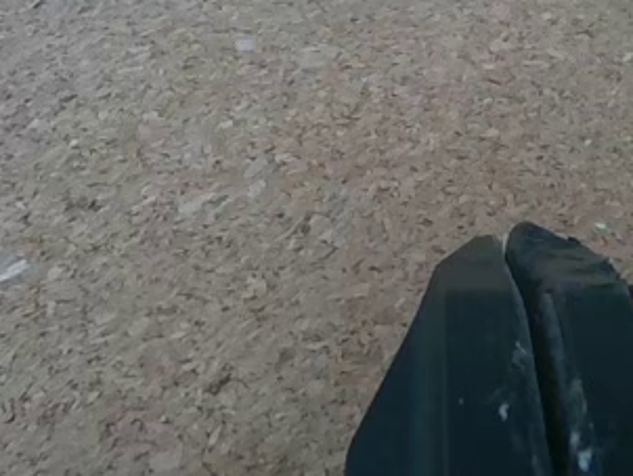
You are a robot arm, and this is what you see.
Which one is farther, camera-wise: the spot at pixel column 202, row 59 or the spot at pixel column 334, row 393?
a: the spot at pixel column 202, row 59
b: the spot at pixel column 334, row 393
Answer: a
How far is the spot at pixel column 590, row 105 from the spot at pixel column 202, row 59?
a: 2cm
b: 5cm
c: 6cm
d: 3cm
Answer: c
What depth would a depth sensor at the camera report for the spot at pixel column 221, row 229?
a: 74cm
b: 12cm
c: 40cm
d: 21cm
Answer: b
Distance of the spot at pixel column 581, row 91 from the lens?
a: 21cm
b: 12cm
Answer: b
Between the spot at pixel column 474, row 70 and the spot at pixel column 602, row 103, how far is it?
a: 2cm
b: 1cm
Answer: a
